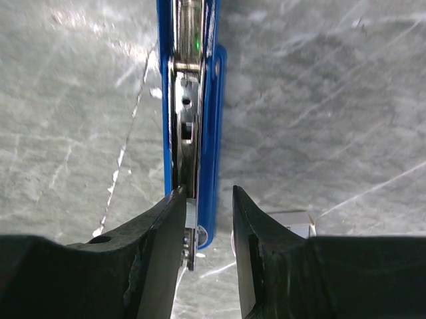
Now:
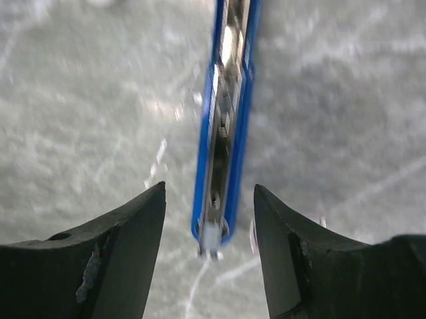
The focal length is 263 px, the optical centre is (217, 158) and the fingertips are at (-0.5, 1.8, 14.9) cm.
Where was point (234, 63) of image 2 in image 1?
[194, 56]
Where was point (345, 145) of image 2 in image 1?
[341, 143]
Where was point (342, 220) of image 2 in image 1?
[334, 222]
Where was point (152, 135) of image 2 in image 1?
[107, 138]
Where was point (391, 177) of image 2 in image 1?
[394, 177]
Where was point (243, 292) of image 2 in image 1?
[229, 285]
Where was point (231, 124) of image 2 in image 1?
[197, 132]
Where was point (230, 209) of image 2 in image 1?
[207, 214]
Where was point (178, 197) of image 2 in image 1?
[149, 203]
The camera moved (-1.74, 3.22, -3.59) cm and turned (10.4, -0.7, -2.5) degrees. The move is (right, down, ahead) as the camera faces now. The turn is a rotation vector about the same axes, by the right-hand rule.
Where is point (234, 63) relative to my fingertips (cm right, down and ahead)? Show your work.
In image 1: (194, 56)
Lens distortion: small
With the camera's turn undone = (194, 56) rotated by (-10.4, 0.7, 2.5) degrees = (202, 107)
Shift in y = 107 − 63 = 44 px
Pixels from centre = 107 − 158 = -51 px
Depth = (focal length × move down − pixels from centre × move ahead) / shift = (263 × 3.22 − (-51) × (-3.59)) / 44 = (846.86 − 183.09) / 44 = 663.77 / 44 = 15.1 cm
Right of the camera = (x − centre x) × depth / focal length = (234 − 217) × 15.1 / 263 = 1.0 cm
Down from the camera = (y − centre y) × depth / focal length = (63 − 158) × 15.1 / 263 = -5.5 cm
Offset = (right, down, depth) − fingertips = (1.0, -5.5, 15.1) − (-0.5, 1.8, 14.9) = (1.5, -7.3, 0.2) cm
If I closed now, would that point be between the fingertips? no
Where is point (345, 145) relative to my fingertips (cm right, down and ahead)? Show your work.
In image 1: (341, 143)
Lens distortion: small
With the camera's turn undone = (341, 143) rotated by (-10.4, 0.7, 2.5) degrees = (345, 197)
Shift in y = 197 − 145 = 52 px
Pixels from centre = 197 − 158 = 39 px
Depth = (focal length × move down − pixels from centre × move ahead) / shift = (263 × 3.22 − 39 × (-3.59)) / 52 = (846.86 − (-140.01)) / 52 = 986.87 / 52 = 19.0 cm
Right of the camera = (x − centre x) × depth / focal length = (345 − 217) × 19.0 / 263 = 9.2 cm
Down from the camera = (y − centre y) × depth / focal length = (145 − 158) × 19.0 / 263 = -0.9 cm
Offset = (right, down, depth) − fingertips = (9.2, -0.9, 19.0) − (-0.5, 1.8, 14.9) = (9.7, -2.7, 4.1) cm
If I closed now, would that point be between the fingertips? no
